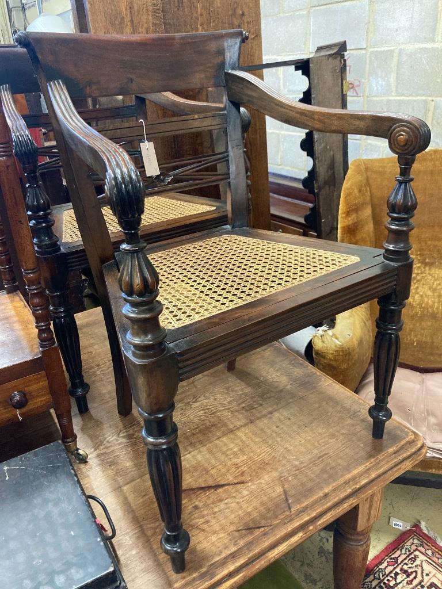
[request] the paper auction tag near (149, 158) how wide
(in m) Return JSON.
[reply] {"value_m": 0.03}
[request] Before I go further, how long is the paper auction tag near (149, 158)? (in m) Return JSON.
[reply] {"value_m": 0.07}
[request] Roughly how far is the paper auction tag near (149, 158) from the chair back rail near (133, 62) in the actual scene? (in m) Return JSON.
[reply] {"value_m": 0.20}
